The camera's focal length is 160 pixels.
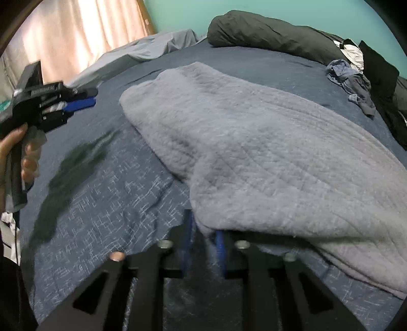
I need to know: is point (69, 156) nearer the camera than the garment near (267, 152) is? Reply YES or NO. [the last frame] NO
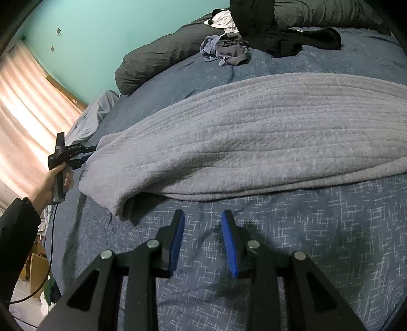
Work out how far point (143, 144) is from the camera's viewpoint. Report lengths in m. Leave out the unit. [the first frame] 0.207
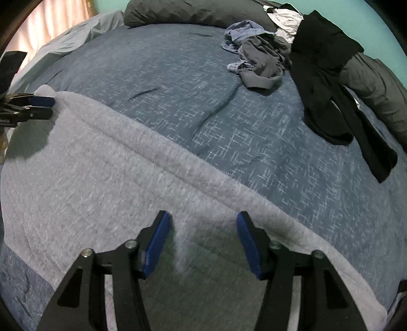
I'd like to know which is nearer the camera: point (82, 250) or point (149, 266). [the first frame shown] point (149, 266)
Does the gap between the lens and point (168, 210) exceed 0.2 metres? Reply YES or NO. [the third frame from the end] NO
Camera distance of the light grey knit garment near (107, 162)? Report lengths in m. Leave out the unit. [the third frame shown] 0.121
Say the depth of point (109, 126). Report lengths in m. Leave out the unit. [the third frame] 0.135
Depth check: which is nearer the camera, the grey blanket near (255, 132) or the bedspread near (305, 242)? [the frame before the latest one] bedspread
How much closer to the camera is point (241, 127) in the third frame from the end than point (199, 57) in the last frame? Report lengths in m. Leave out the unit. 0.109
